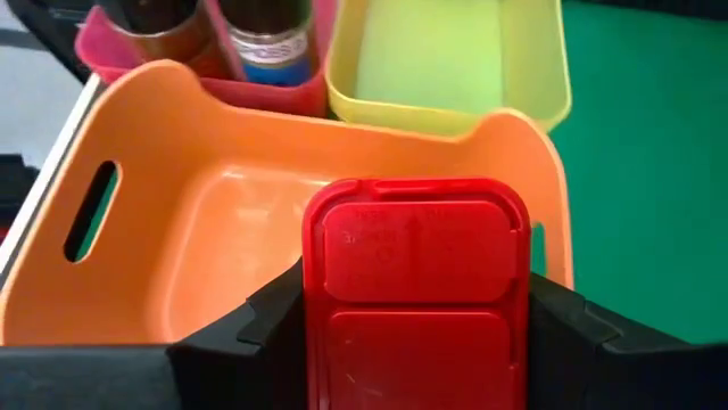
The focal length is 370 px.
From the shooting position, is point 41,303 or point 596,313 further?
point 41,303

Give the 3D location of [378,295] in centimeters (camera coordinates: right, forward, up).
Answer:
(0.2, 7.5, -1.8)

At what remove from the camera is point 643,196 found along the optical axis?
0.25 m

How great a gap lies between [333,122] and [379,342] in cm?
13.9

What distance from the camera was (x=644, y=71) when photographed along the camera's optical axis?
0.950ft

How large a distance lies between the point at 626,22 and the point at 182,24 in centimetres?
34.1

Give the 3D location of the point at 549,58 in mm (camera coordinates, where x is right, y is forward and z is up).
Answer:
(102, 205, 84)

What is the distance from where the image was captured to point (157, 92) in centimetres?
17.2

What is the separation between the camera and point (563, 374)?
0.07 meters

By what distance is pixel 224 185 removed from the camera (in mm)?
224

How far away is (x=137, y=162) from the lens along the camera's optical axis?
178 mm

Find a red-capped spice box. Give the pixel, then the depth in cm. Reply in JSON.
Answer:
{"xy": [415, 298], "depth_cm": 7.4}

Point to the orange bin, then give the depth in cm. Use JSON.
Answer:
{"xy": [172, 229], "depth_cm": 20.9}

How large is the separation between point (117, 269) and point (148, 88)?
8.6cm

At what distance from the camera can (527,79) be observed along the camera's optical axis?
0.23m

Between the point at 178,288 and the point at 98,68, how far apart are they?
0.392ft

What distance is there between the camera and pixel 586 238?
0.776ft

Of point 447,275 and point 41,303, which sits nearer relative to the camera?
point 447,275

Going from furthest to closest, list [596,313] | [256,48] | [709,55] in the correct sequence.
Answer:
[709,55], [256,48], [596,313]
